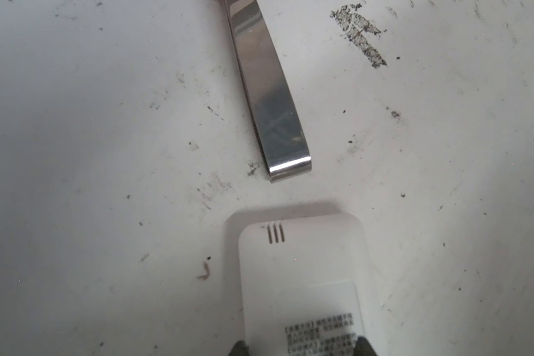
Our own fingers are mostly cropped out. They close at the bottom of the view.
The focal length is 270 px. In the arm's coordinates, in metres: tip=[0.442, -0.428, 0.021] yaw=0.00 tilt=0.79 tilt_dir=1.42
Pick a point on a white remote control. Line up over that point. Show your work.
White remote control: at (300, 278)
Where the gripper would land: (295, 352)
Error right in the image ≈ 0.002 m
Error up in the image ≈ 0.023 m
Image right, in the arm's axes = (cos(yaw), sin(yaw)) = (cos(0.00), sin(0.00)) = (1.000, 0.000)
Image up, in the arm's axes = (-sin(yaw), cos(yaw)) = (0.000, 1.000)
Move = error right · image right + error up · image up = 0.002 · (1.000, 0.000) + 0.023 · (0.000, 1.000) = (0.002, 0.023) m
Goal = tip + move = (0.442, -0.428) + (0.002, 0.023) = (0.444, -0.405) m
Length of the move = √(0.002² + 0.023²) = 0.023 m
Lined up before moving (within 0.02 m)? 0.023 ≥ 0.02, so no
